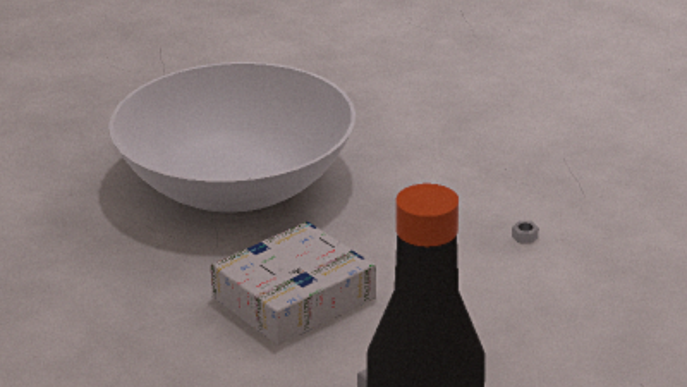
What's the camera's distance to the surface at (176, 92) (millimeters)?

I'd estimate 1326 mm.

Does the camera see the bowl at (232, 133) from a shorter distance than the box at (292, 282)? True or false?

False

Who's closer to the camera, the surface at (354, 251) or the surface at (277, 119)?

The surface at (354, 251) is closer.

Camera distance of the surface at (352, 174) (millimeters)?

It's about 1297 mm away.

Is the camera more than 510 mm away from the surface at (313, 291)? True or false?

True

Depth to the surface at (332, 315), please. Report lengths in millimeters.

That's 1134 mm.

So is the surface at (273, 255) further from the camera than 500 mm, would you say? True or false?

True

